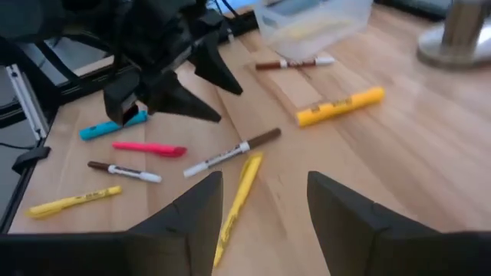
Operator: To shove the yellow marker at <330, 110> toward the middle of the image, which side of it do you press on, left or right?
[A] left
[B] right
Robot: B
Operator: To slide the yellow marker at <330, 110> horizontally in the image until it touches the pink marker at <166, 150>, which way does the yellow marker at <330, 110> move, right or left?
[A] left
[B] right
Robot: A
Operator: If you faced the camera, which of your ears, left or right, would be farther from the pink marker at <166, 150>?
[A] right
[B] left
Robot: B
